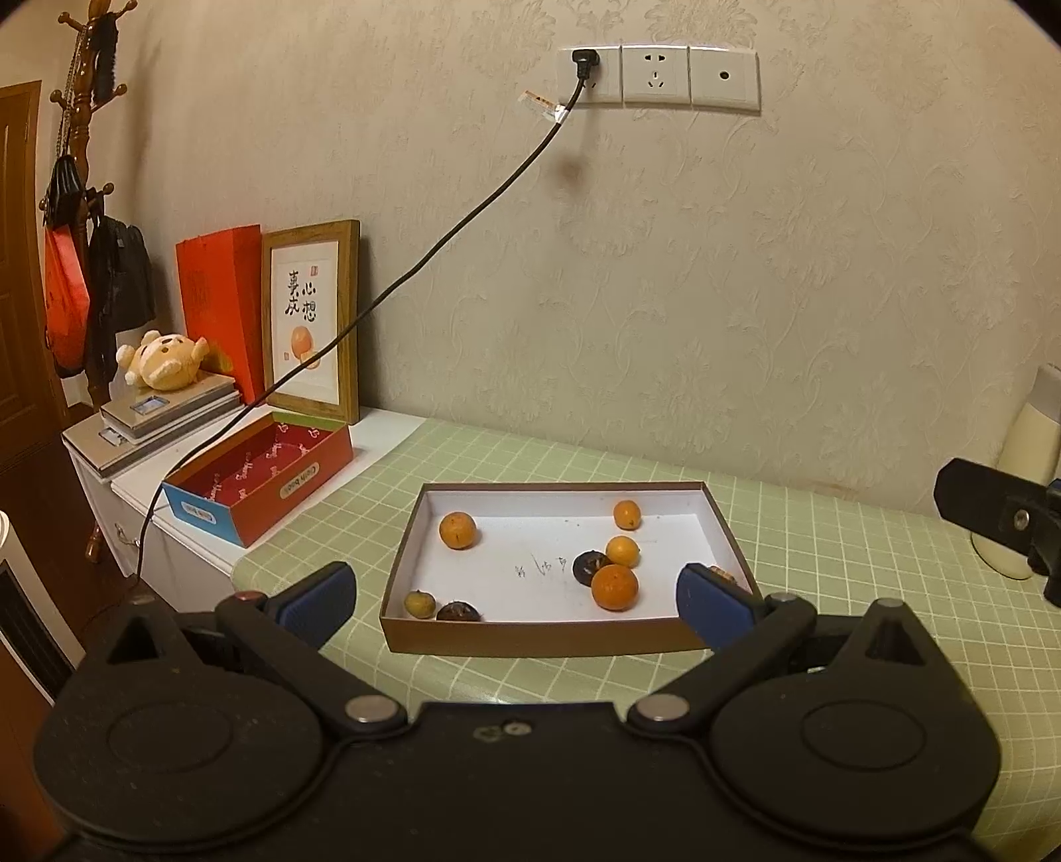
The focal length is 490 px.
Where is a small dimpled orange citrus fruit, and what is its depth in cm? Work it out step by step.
Pixel: (613, 587)
Endpoints: (610, 610), (619, 565)
Size in pixels = √((619 − 610)² + (610 − 565)²) = 46 px
Actual size ≈ 4.2 cm
Depth = focal length × actual size ÷ size in pixels = 490 × 4.2 ÷ 46 = 44.7 cm
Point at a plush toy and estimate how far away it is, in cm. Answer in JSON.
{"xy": [164, 363], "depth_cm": 77.7}
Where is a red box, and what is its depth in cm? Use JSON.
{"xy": [219, 267], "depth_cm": 78.9}
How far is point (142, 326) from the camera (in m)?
1.029
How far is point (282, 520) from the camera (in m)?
0.566
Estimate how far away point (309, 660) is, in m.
0.069
